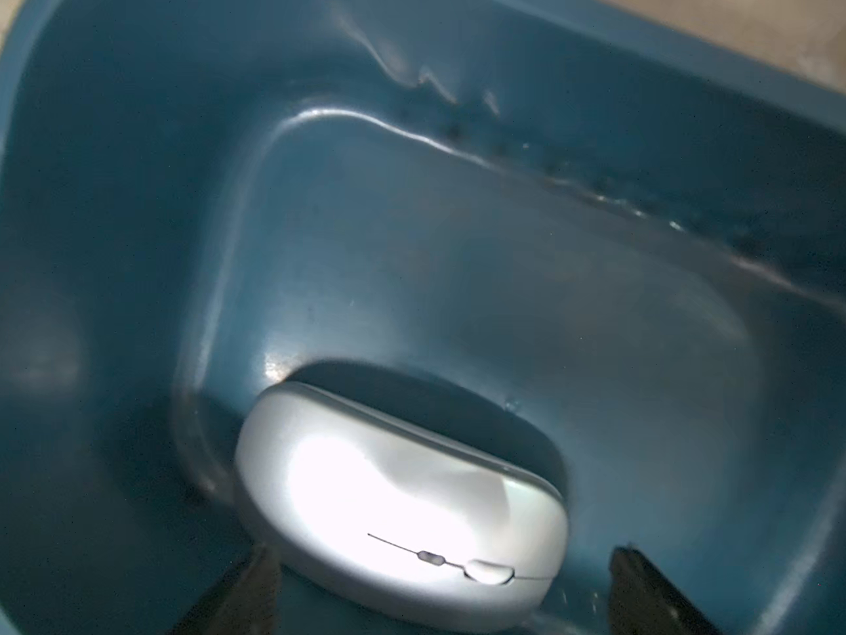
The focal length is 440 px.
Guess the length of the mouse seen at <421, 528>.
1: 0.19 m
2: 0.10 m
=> 2
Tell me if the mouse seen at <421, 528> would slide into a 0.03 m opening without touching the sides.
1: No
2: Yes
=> 1
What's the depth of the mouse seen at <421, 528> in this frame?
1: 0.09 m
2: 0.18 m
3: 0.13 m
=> 3
